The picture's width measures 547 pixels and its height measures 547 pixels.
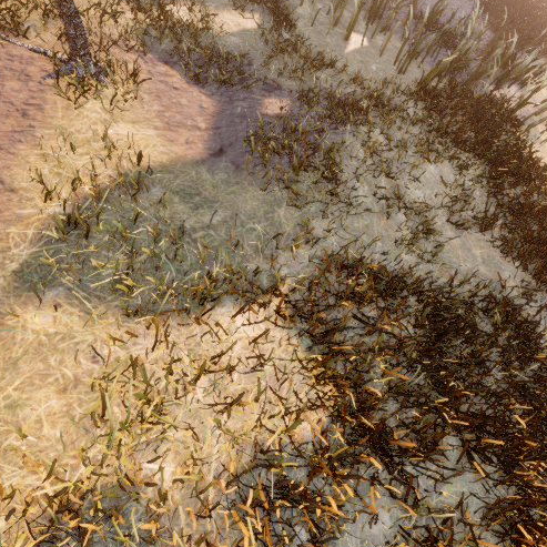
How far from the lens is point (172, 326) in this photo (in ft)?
12.4

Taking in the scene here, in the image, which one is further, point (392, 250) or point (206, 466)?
point (392, 250)

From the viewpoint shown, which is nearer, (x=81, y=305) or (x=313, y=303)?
(x=81, y=305)

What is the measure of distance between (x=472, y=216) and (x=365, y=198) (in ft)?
9.33

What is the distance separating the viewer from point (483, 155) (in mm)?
7786

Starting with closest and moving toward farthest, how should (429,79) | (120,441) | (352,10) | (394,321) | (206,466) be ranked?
(120,441)
(206,466)
(394,321)
(429,79)
(352,10)

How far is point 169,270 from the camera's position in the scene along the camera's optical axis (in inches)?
163

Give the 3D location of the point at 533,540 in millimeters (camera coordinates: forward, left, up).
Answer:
(4106, -3029, -3098)

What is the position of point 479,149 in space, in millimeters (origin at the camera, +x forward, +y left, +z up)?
(7672, -4687, 2831)

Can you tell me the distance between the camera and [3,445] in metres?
2.95

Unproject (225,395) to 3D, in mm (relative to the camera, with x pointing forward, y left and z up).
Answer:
(3537, 452, -1174)

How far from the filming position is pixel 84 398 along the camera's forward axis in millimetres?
3238

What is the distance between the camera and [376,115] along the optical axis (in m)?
7.28

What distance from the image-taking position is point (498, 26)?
1243cm

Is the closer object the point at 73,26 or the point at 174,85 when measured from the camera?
the point at 73,26

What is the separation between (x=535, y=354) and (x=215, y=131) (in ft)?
20.4

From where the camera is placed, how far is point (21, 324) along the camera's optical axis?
11.4 ft

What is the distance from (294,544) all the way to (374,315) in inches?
107

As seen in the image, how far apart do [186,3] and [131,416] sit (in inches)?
333

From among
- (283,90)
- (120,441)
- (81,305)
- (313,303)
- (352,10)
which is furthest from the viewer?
(352,10)

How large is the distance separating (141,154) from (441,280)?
5033 millimetres

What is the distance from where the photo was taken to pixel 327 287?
4.71 m

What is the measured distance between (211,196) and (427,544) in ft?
14.9
